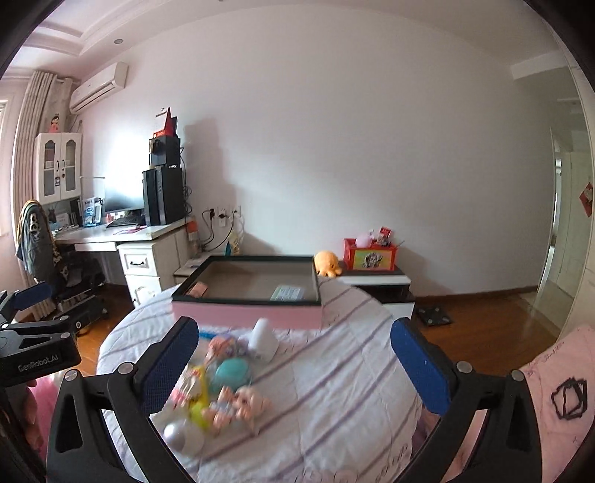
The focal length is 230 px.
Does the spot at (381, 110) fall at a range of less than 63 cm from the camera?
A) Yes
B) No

B

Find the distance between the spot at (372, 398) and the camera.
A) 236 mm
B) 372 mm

A

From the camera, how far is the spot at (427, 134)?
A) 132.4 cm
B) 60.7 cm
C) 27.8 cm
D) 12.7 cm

A

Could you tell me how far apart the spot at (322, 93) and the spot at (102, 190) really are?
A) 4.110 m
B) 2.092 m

B

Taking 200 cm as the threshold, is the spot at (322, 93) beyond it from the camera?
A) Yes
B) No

B

